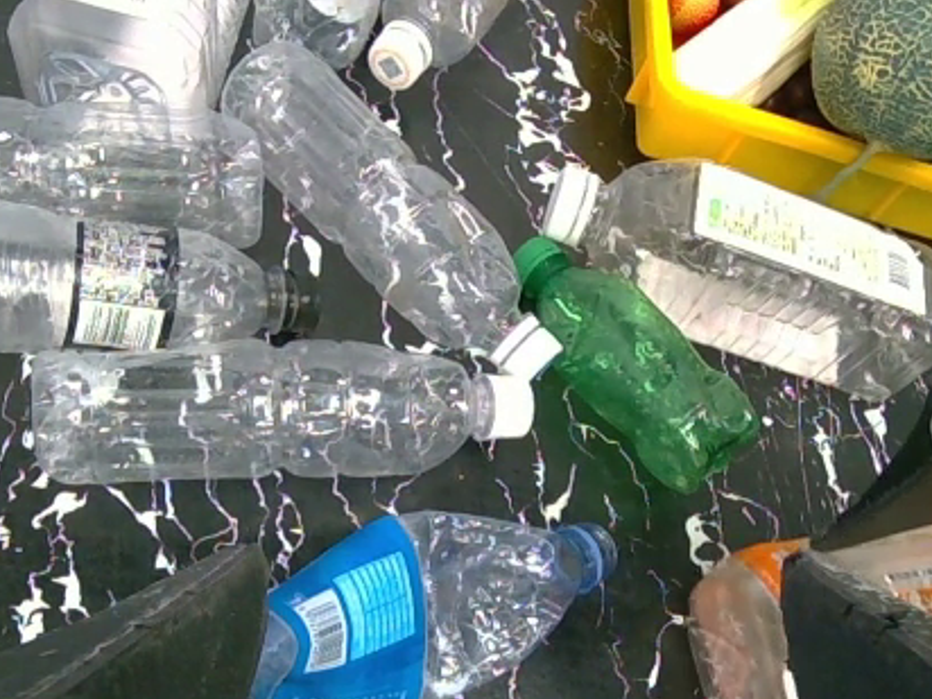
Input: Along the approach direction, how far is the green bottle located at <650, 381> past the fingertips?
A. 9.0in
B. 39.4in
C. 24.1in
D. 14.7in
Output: A
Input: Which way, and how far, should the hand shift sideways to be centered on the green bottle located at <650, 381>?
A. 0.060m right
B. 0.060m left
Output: A
